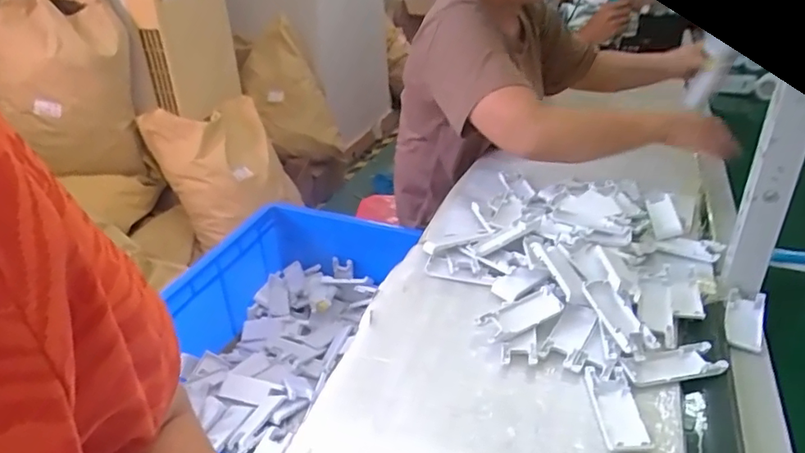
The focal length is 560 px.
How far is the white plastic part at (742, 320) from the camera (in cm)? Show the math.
Edges: (758, 292), (756, 353)
True size: about 7.3 cm
Size in pixels = sqrt((758 - 756)^2 + (353 - 292)^2) = 61 px
Distance = focal length * true size / size in pixels = 560 * 7.3 / 61 = 67.0 cm
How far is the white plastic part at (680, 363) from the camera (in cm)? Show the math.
Edges: (627, 377), (725, 360)
True size: about 10.7 cm
Size in pixels = sqrt((725 - 627)^2 + (377 - 360)^2) = 99 px
Distance = focal length * true size / size in pixels = 560 * 10.7 / 99 = 60.5 cm
